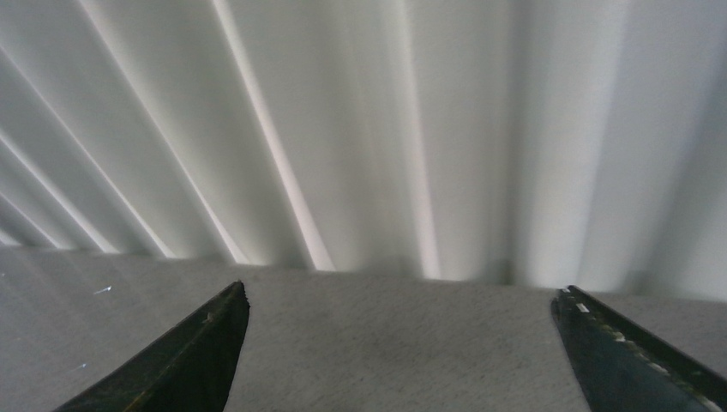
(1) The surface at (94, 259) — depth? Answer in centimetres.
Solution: About 74.9 cm from the camera.
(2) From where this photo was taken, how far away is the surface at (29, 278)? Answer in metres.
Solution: Around 0.743 m.
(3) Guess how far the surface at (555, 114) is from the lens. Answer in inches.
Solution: 13.3 in, roughly.
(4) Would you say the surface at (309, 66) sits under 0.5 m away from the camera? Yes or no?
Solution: yes
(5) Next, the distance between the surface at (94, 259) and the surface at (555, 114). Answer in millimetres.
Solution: Straight line: 838 mm.
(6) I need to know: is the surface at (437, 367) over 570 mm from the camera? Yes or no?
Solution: no
